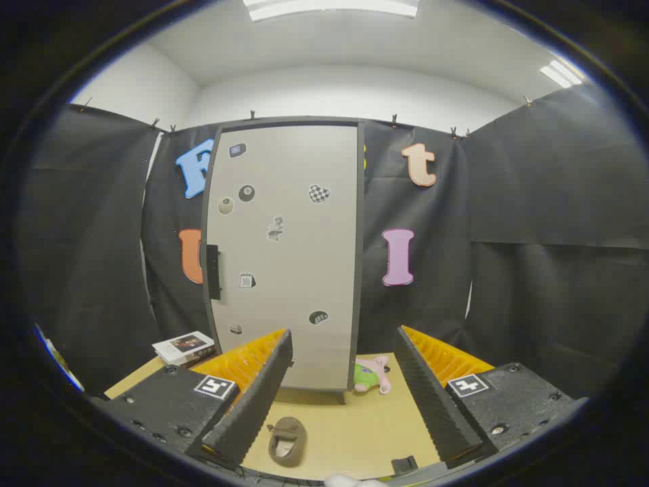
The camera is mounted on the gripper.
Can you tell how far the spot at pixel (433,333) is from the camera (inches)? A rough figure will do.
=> It's 38in away.
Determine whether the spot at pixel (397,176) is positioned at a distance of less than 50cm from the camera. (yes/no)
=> No
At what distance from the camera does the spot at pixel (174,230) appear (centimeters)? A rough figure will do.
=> Close to 97cm.
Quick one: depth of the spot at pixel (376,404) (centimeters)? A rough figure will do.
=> Close to 52cm.
